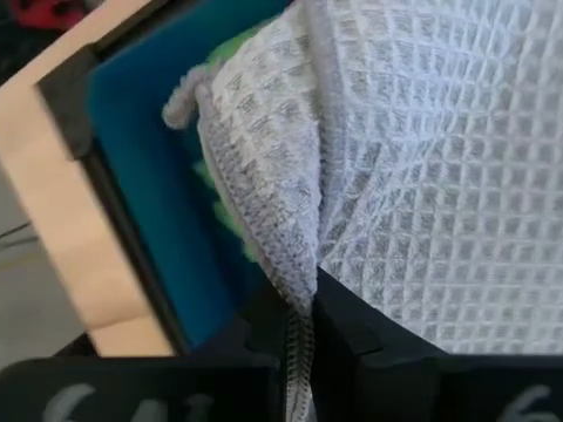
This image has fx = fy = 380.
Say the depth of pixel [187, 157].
Somewhere near 26 centimetres.
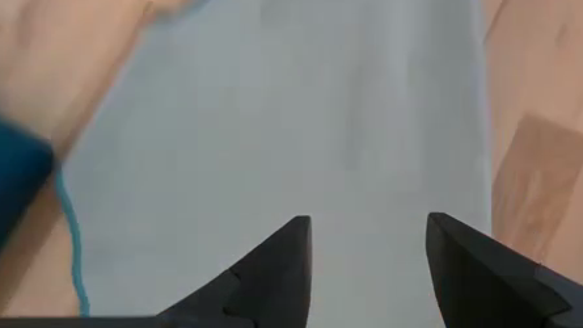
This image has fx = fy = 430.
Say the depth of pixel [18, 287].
Somewhere near 31 centimetres.
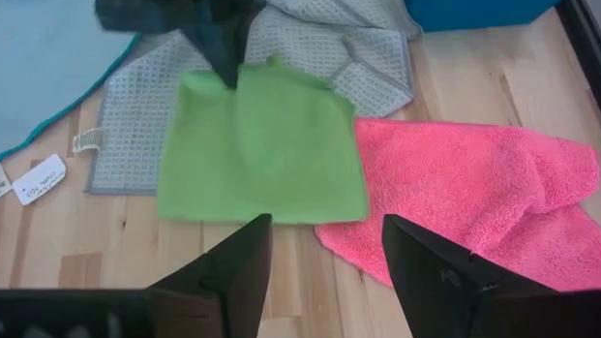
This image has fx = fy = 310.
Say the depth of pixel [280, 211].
Somewhere near 29 centimetres.
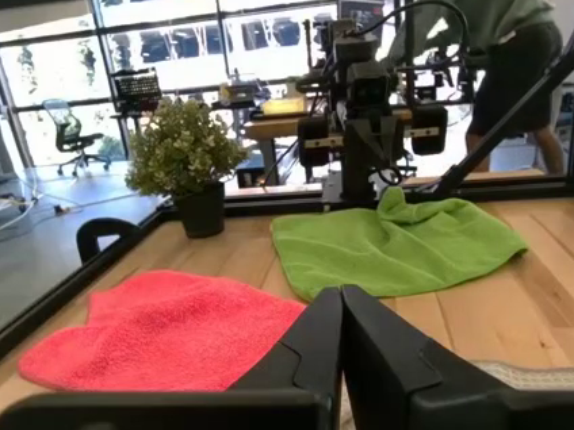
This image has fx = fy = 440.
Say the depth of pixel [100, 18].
Somewhere near 437 centimetres.
